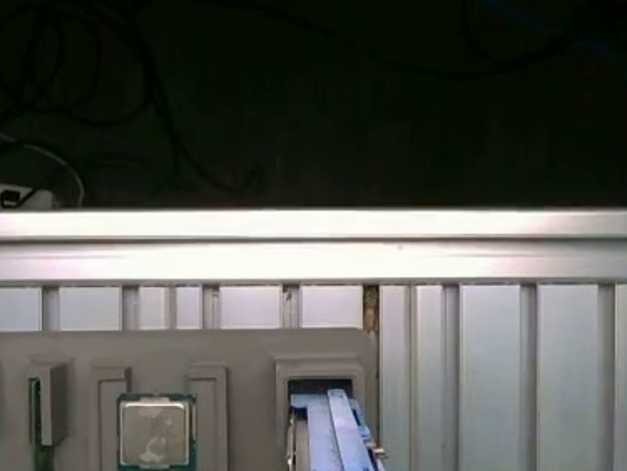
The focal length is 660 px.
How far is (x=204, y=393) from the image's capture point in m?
0.307

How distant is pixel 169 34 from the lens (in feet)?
3.844

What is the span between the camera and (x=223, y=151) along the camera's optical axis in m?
1.163

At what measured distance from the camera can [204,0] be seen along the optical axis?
3.854 feet

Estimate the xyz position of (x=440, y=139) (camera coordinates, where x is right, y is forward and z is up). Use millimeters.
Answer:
(222, 1176, 167)

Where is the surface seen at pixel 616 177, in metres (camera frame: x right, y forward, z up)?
(0.536, 1.185, 0.101)

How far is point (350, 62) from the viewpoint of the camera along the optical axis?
46.32 inches

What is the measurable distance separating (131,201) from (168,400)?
0.899 m

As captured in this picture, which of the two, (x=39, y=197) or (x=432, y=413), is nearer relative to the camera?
(x=432, y=413)

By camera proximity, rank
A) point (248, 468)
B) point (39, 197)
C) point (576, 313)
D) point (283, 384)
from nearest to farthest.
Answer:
1. point (283, 384)
2. point (248, 468)
3. point (576, 313)
4. point (39, 197)

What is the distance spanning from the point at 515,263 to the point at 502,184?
2.884 ft

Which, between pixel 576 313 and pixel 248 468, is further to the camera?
pixel 576 313

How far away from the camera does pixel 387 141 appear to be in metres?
1.172

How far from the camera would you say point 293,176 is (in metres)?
1.164

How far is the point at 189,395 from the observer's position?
1.002 ft

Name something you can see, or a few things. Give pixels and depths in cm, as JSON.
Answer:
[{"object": "grey holder", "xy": [251, 363], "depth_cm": 31.7}, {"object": "ribbed desk", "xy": [602, 426], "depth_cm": 33.1}]

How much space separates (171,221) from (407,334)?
0.130m

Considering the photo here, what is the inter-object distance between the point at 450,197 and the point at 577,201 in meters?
0.227
